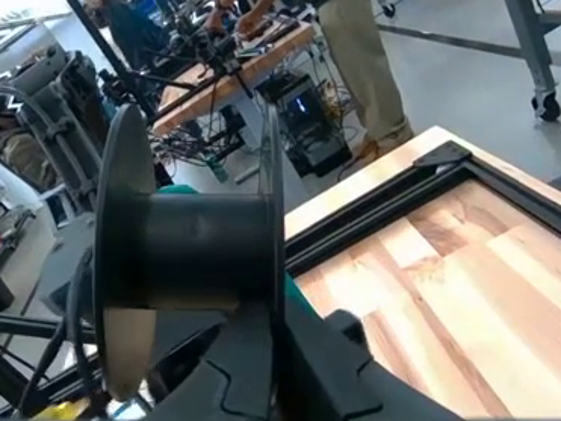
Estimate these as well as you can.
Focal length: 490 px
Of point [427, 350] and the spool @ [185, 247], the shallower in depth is the spool @ [185, 247].
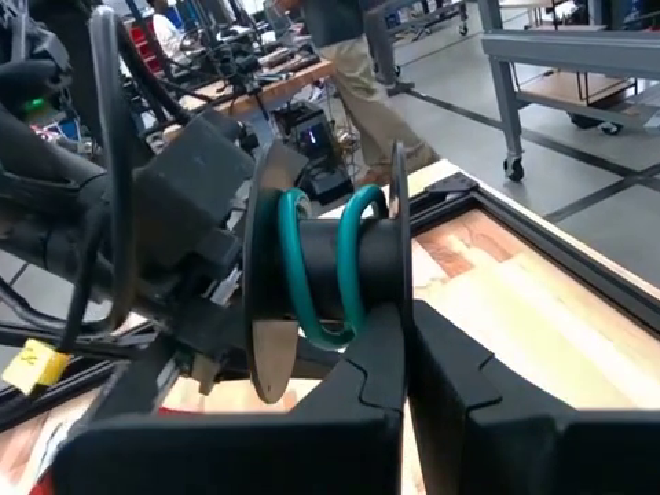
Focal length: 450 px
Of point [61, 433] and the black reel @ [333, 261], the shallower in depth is the black reel @ [333, 261].
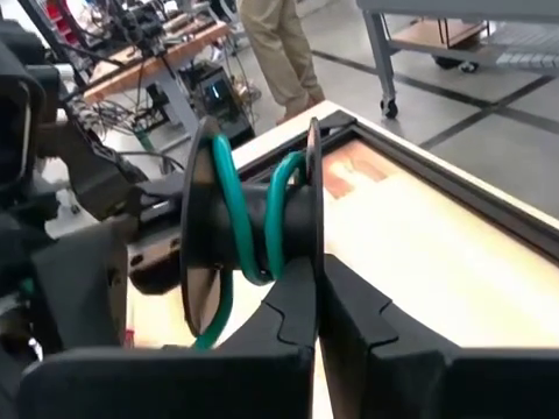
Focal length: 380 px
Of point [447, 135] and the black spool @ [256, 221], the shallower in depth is the black spool @ [256, 221].
